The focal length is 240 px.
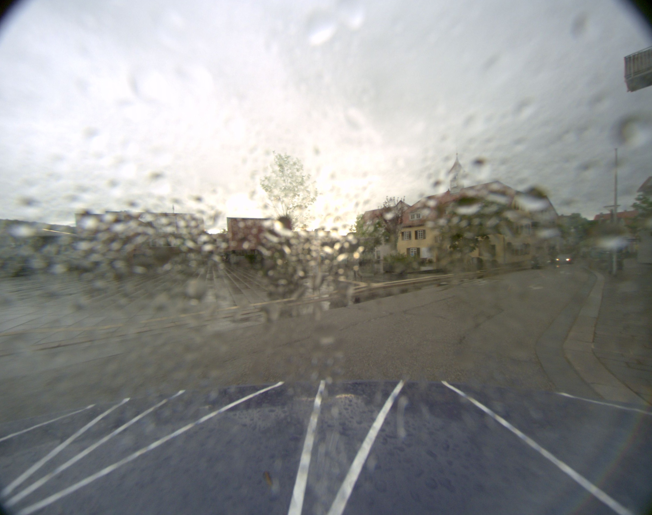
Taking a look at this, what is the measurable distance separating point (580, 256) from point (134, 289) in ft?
330

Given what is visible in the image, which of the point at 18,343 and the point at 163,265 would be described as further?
the point at 163,265

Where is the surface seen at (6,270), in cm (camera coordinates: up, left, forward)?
(-115, 2789, 2019)

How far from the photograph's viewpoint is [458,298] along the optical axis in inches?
398

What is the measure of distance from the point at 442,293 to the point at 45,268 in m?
37.5

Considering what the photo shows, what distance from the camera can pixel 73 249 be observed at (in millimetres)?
34175

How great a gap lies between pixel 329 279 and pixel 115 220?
48128mm

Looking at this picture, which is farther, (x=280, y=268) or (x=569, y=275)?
(x=569, y=275)

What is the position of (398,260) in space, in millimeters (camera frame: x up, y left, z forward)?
(-218, -5574, 18341)

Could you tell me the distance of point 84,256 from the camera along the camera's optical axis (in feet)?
135

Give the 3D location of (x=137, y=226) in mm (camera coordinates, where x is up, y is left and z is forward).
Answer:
(6449, 38998, 48444)

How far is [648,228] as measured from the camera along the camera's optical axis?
2791cm

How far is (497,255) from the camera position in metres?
31.7

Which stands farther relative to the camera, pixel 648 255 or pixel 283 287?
pixel 648 255

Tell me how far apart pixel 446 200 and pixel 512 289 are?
32715 millimetres

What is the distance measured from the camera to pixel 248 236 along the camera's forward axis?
167ft

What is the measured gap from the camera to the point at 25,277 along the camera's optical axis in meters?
20.1

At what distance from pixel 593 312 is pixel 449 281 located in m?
10.2

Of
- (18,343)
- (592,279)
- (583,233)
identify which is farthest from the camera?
(583,233)

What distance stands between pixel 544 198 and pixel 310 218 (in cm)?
7613

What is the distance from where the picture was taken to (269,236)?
5285cm

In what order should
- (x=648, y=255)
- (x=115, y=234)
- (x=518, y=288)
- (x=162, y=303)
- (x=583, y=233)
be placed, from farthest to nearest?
1. (x=583, y=233)
2. (x=115, y=234)
3. (x=648, y=255)
4. (x=518, y=288)
5. (x=162, y=303)

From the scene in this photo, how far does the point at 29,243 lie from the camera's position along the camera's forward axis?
30599mm
